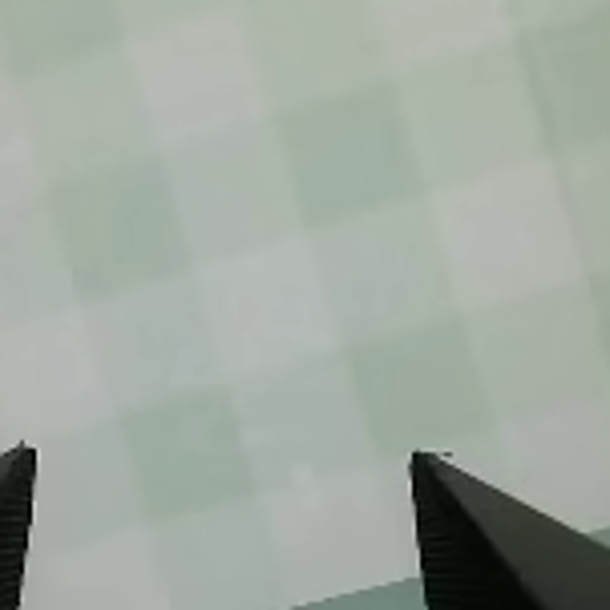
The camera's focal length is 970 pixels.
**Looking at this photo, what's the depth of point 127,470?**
Estimated at 31.5 cm.

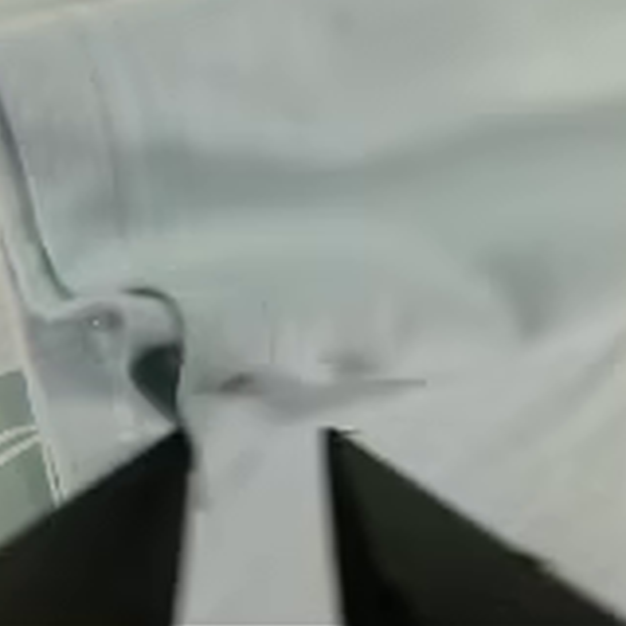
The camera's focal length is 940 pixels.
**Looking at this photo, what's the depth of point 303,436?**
Estimated at 24.2 cm.

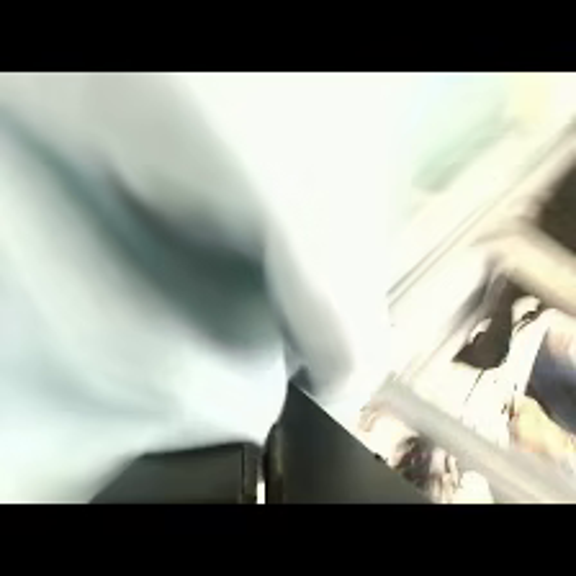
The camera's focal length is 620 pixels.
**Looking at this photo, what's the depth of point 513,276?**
Estimated at 52.9 cm.

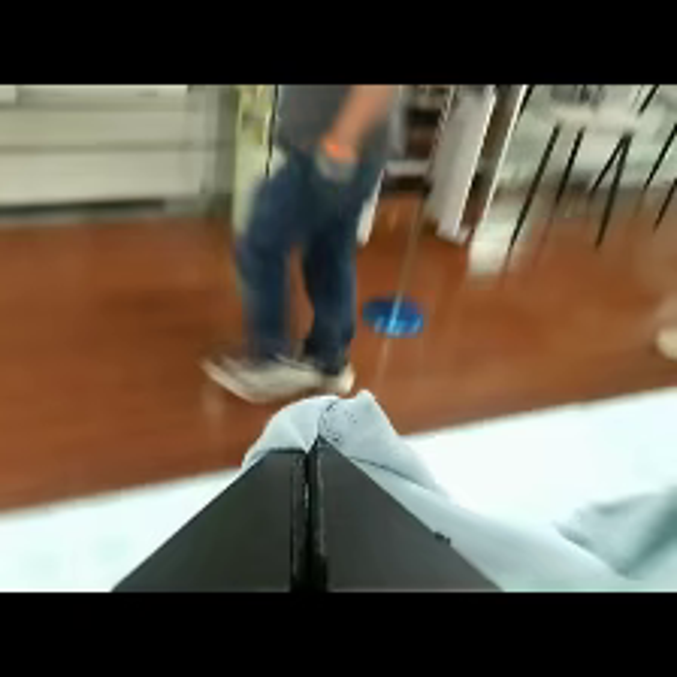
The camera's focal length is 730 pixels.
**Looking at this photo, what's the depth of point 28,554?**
Estimated at 84.7 cm.

